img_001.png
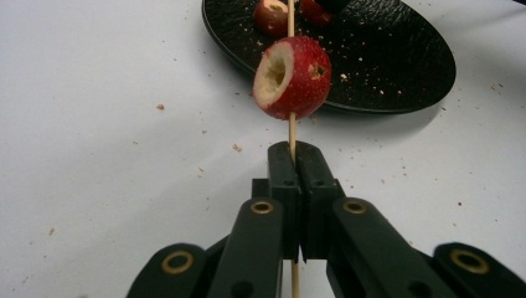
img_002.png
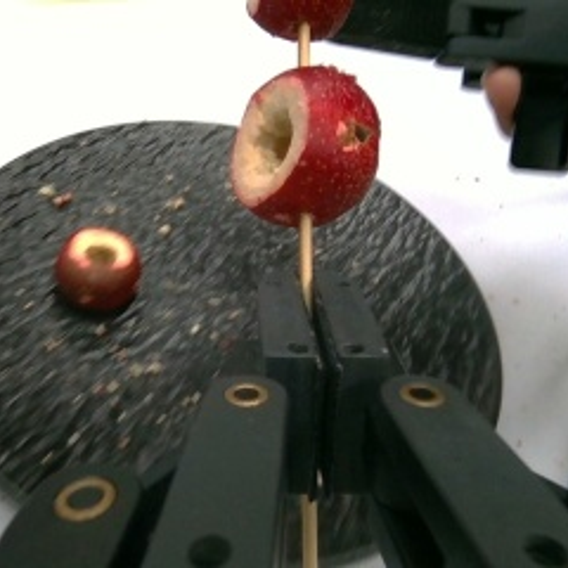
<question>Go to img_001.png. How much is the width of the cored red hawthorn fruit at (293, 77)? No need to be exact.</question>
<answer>Probably around 27 millimeters.</answer>
